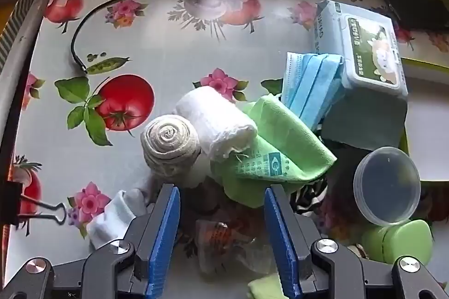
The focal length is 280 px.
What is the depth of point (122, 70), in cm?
31.3
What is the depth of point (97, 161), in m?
0.273
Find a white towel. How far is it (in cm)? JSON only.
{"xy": [225, 130], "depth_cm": 21.2}
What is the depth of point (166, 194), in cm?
10.9
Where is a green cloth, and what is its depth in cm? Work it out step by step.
Location: (286, 153)
Edge pixels: (226, 194), (303, 123)
Apparent size = sqrt((303 - 226)^2 + (194 - 123)^2) = 105 px
Real size ≈ 8.2 cm
Depth = focal length * real size / apparent size = 280 * 8.2 / 105 = 21.9 cm
